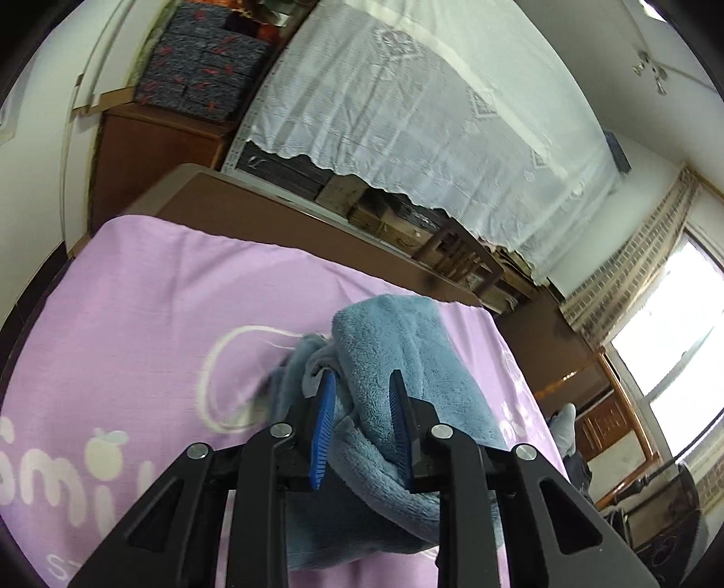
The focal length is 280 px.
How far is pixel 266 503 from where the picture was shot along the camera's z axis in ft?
0.16

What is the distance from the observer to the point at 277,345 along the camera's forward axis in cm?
28.1

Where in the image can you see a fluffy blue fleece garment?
(407,362)

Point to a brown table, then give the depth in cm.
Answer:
(272, 217), 45.2 cm

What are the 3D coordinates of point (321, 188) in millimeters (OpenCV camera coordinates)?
(-179, -505, 1106)

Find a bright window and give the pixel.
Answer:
[670, 339]

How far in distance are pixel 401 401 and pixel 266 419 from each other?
0.539ft

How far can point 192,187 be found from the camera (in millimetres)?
375

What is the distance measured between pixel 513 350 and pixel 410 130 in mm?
1434

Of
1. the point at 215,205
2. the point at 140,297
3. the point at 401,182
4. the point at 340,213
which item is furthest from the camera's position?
the point at 340,213

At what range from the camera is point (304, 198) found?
1121mm

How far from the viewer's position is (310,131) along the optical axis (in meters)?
0.82

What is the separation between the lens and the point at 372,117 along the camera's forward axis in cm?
82.7

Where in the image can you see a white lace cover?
[430, 113]

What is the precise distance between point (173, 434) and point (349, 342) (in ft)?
0.51

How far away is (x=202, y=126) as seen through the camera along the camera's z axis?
0.76m

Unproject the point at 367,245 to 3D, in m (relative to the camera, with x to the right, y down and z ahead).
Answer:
(0.009, -0.132, 0.594)

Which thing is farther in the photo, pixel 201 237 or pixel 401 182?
pixel 401 182

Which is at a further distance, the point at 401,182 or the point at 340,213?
the point at 340,213

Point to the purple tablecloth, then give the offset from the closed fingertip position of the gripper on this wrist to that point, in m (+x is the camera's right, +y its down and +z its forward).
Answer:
(159,317), offset (-0.195, -0.024, 0.082)

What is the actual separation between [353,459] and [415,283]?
51.5 cm

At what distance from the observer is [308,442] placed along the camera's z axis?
0.248ft
